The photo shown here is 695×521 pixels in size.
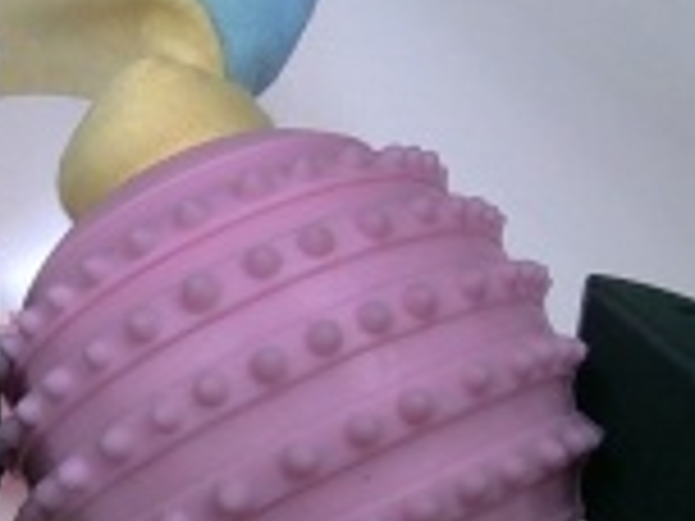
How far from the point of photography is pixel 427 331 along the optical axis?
0.085m

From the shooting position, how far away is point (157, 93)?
0.102 meters

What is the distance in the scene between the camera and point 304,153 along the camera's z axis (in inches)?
3.63

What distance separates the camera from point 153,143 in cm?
10.0

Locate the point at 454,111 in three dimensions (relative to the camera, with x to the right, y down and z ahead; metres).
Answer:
(0.027, -0.039, 0.272)

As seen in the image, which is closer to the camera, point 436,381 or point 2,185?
point 436,381

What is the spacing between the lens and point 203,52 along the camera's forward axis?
0.110 metres

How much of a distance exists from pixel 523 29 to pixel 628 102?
0.030 metres

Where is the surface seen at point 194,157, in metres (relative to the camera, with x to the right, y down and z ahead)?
(-0.014, -0.009, 0.090)

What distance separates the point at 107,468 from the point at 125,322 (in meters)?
0.013

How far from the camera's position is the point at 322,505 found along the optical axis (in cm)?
7.9

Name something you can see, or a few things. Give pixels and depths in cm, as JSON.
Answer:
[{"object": "pink studded rubber ball", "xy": [290, 422], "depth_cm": 7.9}]

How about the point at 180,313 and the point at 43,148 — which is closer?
the point at 180,313

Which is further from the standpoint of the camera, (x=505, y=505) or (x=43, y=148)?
(x=43, y=148)

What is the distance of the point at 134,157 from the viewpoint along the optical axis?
101mm

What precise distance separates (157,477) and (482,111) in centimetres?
20.1

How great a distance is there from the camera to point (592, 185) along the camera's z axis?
253 mm

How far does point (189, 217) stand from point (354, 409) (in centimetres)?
2.2
